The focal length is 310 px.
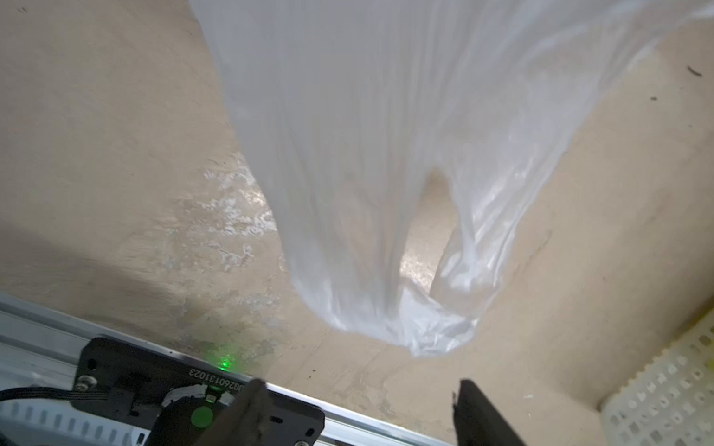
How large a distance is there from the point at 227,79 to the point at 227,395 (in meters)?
0.223

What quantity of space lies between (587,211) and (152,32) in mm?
284

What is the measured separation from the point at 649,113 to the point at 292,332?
0.911ft

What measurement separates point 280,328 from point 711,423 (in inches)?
11.77

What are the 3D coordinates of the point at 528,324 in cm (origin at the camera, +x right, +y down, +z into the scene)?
(13.7, 7.6, 24.6)

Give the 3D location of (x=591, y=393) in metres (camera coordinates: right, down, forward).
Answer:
(0.213, 0.145, 0.277)

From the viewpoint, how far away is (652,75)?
0.177 metres

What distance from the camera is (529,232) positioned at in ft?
0.701

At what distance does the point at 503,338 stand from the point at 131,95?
0.988 feet

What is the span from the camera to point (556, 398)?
27.9cm

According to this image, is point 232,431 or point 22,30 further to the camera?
point 22,30

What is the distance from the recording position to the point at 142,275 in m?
0.225

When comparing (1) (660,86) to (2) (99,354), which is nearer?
(1) (660,86)

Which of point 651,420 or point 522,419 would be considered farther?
point 522,419

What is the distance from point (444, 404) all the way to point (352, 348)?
10.4cm

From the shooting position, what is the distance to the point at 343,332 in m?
0.246

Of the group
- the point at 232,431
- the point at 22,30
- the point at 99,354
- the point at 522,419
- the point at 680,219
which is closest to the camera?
the point at 232,431

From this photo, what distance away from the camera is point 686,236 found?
21.8 centimetres

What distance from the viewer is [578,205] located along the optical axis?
0.207 meters

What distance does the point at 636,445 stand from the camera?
0.764 feet

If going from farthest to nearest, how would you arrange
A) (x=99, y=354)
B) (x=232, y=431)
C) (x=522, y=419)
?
(x=522, y=419)
(x=99, y=354)
(x=232, y=431)

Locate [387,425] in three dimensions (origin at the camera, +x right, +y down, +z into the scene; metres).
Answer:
(0.028, 0.177, 0.290)

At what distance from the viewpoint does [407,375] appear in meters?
0.265
